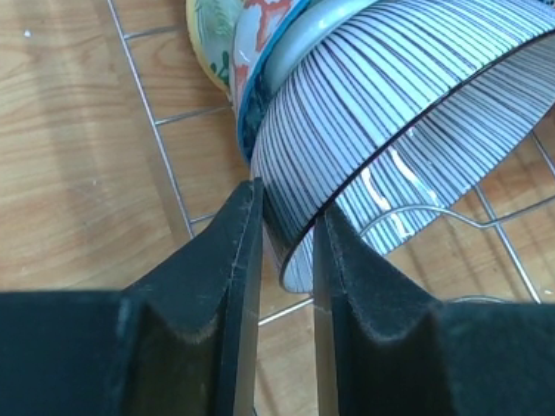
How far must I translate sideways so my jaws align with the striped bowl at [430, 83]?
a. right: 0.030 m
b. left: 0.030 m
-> a.
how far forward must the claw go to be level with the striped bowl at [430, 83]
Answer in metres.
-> 0.008 m
